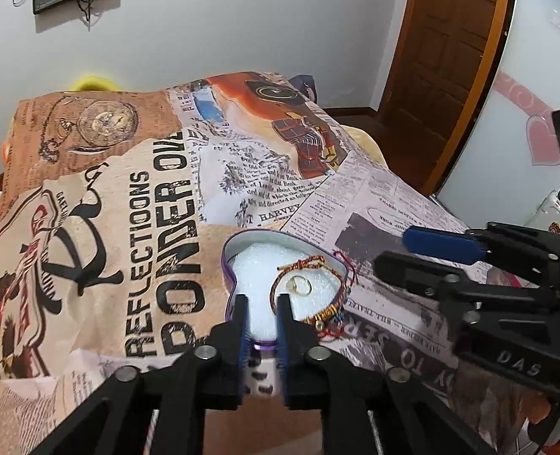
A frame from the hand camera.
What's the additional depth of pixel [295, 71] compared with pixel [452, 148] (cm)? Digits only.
46.7
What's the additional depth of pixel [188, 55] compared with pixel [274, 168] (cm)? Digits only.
72.8
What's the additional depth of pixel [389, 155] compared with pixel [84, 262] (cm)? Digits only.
149.5
